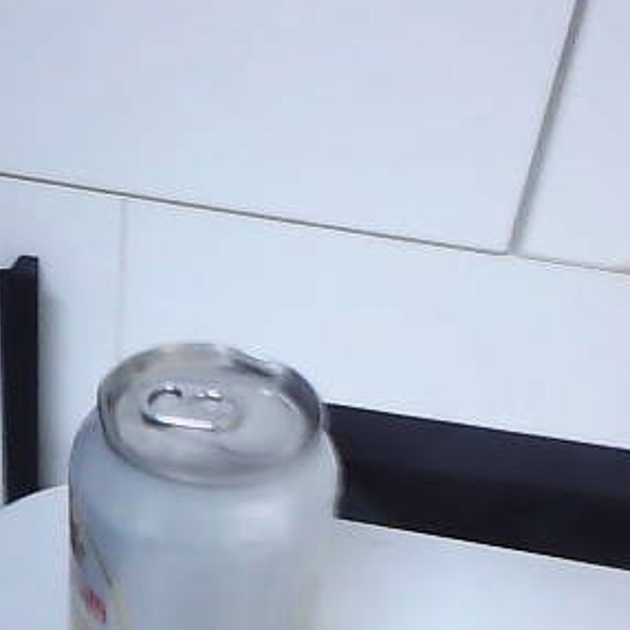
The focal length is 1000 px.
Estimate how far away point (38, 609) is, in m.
0.322
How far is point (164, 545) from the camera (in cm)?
21.5
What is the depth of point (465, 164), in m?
0.311
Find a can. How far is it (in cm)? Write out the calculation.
Position in the image: (201, 474)
Edges: (71, 571), (316, 571)
Apparent size = 316 − 71 = 245 px
Actual size ≈ 5.7 cm
Distance from the camera = focal length × actual size ÷ apparent size = 1000 × 5.7 ÷ 245 = 23.3 cm
